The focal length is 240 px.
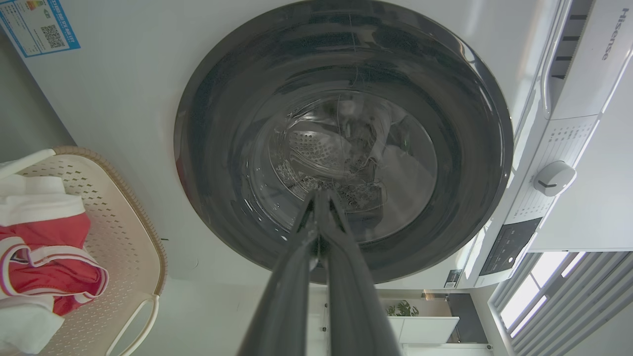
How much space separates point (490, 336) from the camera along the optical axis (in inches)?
106.68

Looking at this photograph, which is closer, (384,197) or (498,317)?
(384,197)

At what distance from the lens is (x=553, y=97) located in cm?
29.4

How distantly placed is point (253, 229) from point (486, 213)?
378 mm

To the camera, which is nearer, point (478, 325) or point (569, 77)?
point (569, 77)

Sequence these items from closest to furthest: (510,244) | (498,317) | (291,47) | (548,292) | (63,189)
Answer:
(291,47) < (63,189) < (510,244) < (548,292) < (498,317)

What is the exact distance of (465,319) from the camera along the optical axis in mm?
2850

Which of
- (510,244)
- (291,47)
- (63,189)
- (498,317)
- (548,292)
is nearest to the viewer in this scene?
(291,47)

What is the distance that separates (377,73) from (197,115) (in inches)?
9.11

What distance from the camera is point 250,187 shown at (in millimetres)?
403

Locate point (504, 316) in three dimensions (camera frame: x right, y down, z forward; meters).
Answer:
(2.100, 1.416, 2.613)

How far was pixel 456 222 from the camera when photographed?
0.366 meters

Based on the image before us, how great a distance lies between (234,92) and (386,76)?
18.7 centimetres

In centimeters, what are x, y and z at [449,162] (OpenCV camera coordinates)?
(18.2, -3.8, 32.8)

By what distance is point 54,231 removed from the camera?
1.040ft

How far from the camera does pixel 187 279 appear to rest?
601 mm

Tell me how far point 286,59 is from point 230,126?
0.118 meters

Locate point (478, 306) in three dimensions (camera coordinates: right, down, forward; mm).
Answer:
(1937, 1402, 2825)

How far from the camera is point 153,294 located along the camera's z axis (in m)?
0.417

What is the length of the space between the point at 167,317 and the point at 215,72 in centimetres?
69.8

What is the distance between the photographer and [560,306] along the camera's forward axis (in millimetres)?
1871

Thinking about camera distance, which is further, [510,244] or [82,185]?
[510,244]

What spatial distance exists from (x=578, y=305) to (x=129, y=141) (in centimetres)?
281.8
